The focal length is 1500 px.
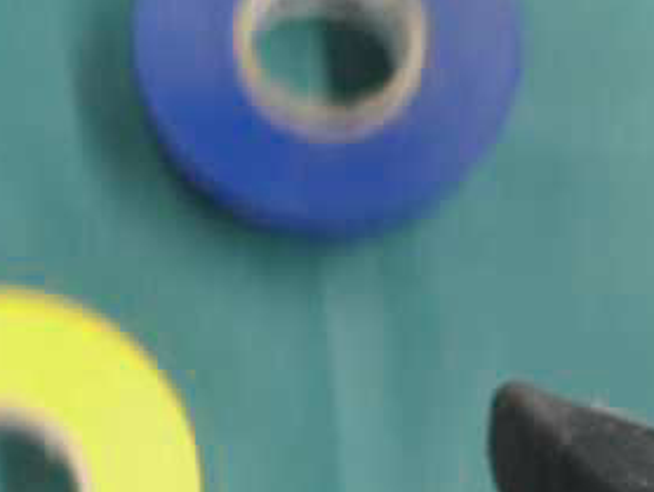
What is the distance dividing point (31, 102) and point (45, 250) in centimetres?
3.2

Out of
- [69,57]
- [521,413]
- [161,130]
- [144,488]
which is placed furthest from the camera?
[69,57]

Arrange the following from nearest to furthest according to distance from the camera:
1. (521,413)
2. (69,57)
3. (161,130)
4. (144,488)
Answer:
(521,413), (144,488), (161,130), (69,57)

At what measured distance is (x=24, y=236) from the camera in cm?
29.6

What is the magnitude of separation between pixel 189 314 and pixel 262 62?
0.055m

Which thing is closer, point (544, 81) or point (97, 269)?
point (97, 269)

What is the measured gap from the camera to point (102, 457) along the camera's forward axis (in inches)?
10.47

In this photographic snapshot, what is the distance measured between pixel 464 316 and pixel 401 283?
0.56 inches

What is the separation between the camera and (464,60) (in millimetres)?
296

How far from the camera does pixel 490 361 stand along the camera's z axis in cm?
29.9

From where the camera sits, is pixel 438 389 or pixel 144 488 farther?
pixel 438 389

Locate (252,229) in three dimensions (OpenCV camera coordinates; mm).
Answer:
(-14, -3, 301)

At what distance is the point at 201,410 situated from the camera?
290 millimetres

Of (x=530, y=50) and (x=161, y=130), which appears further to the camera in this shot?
(x=530, y=50)

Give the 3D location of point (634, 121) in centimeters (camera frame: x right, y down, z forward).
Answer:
(6.3, -2.5, 31.7)

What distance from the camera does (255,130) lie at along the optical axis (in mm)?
287

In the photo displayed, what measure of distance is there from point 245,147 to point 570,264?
0.071m

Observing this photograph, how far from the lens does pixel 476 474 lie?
0.292 metres

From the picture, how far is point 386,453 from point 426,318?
2.8cm

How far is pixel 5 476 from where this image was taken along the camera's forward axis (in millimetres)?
280

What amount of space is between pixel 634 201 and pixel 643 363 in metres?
0.034

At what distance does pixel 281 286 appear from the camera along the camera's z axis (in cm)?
29.9

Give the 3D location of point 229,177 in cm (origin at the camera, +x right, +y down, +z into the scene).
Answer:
(-1.8, -1.3, 28.4)
